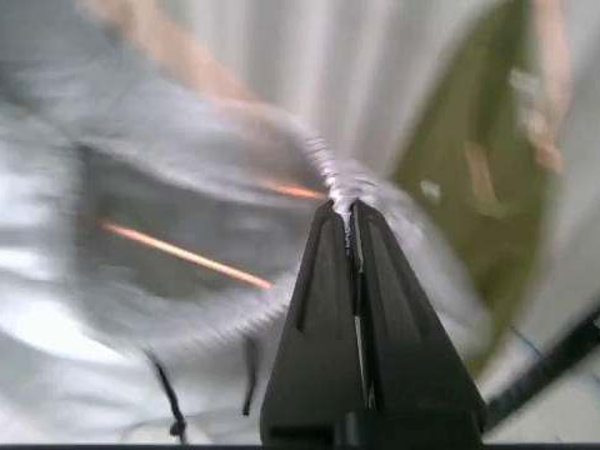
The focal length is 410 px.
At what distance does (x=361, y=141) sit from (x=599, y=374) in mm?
1031

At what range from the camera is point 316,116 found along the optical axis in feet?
4.164

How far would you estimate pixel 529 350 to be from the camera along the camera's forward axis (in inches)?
51.62

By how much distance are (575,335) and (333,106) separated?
3.048ft

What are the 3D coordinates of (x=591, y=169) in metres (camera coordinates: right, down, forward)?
(0.655, -0.125, 0.884)

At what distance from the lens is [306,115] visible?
129.3 cm

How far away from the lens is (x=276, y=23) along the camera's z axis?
1.178m

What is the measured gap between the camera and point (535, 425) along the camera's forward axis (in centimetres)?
113.6

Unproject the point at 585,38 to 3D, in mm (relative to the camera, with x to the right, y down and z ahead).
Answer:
(566, -371, 777)

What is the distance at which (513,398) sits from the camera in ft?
1.893

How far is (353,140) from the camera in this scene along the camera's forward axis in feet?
3.917

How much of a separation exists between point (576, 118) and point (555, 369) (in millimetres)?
609

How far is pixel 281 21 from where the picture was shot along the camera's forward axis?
1174 millimetres

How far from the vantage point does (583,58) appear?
0.795 meters

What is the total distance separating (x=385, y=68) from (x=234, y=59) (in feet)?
1.654

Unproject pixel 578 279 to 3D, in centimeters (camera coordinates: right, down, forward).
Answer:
(75.2, 14.7, 106.7)

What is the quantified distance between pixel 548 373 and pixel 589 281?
28.03 inches
